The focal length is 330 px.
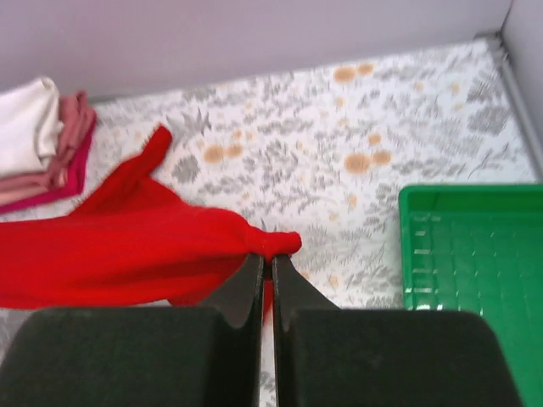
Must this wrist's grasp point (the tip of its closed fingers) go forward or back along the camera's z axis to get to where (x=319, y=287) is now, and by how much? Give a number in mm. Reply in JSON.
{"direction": "forward", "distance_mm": 328}

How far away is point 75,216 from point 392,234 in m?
0.550

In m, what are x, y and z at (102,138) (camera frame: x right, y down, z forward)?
(-0.370, -0.150, 0.723)

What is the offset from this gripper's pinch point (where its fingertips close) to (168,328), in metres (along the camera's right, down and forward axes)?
(-0.009, -0.007, -0.117)

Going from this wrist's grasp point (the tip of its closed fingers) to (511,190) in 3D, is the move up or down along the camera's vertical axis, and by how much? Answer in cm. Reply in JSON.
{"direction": "up", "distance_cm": 4.0}

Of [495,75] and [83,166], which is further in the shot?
[83,166]

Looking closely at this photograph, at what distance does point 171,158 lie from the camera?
2.131 feet

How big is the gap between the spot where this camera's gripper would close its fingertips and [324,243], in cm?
36.4

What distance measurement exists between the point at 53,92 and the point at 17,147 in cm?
13.6

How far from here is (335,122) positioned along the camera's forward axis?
0.594 m

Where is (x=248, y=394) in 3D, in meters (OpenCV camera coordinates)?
(-0.005, 0.038, 0.068)

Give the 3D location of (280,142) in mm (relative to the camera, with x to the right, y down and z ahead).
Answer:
(15, -118, 604)

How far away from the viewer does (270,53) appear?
25.89 inches

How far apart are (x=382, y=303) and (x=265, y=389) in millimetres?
401

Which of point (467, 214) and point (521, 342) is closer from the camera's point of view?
point (521, 342)

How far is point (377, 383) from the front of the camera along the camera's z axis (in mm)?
29

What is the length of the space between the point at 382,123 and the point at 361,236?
0.692 ft

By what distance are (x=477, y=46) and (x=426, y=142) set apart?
230mm

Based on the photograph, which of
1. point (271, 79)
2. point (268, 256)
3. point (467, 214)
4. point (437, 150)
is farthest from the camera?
point (271, 79)

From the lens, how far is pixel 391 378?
0.030m

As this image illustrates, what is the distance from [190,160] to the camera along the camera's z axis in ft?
2.082

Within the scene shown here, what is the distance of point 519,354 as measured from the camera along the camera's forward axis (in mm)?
387

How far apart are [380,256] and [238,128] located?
1.158ft

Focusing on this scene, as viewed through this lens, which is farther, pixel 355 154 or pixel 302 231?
pixel 355 154

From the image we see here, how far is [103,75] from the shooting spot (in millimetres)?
730

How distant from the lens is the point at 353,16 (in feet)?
1.910

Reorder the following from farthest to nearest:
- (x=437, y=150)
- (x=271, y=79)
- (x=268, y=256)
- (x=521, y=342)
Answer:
1. (x=271, y=79)
2. (x=437, y=150)
3. (x=521, y=342)
4. (x=268, y=256)
